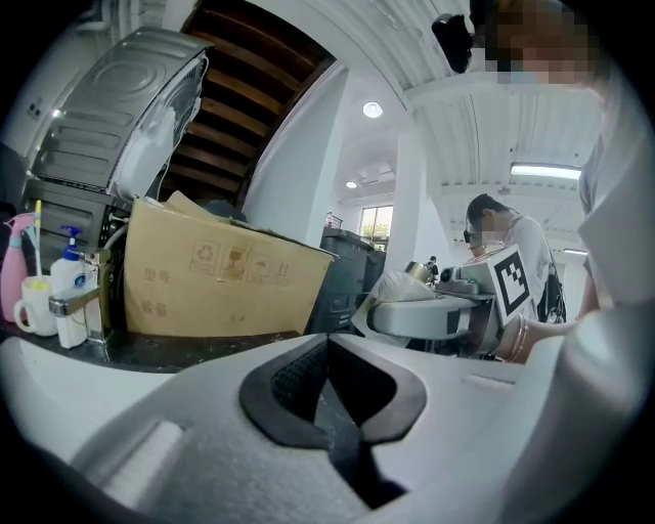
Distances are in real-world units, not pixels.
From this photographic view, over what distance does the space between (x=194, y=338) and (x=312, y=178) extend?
83.8 cm

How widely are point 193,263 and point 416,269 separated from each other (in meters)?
0.39

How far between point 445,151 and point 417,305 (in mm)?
2747

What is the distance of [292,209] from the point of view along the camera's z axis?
0.88 metres

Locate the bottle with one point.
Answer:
(71,295)

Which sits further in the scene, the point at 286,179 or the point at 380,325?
the point at 286,179

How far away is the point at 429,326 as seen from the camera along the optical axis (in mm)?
113

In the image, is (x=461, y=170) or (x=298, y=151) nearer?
(x=298, y=151)

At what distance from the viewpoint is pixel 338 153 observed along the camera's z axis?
803mm

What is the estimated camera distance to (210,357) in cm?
23.8

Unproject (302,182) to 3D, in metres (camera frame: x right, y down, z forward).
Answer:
(-0.147, -0.455, 0.859)

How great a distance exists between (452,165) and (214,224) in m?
3.07

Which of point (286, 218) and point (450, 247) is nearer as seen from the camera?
point (286, 218)

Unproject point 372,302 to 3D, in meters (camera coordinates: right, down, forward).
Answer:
(0.049, 0.047, 0.160)

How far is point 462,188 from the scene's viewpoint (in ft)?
7.04

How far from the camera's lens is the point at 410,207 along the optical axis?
122.6cm

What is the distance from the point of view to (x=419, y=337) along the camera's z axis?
0.375 ft

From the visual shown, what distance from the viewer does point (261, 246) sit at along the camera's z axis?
341 millimetres
